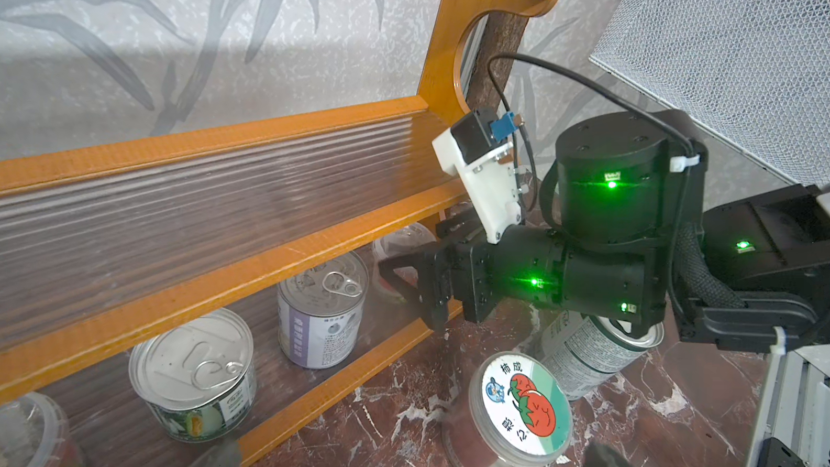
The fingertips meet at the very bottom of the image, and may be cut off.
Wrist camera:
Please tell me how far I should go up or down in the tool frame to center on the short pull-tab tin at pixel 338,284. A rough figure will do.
Move the gripper 58 millimetres down.

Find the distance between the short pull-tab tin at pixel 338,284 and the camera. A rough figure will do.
Depth: 293 millimetres.

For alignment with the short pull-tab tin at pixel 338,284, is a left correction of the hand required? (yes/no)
Yes

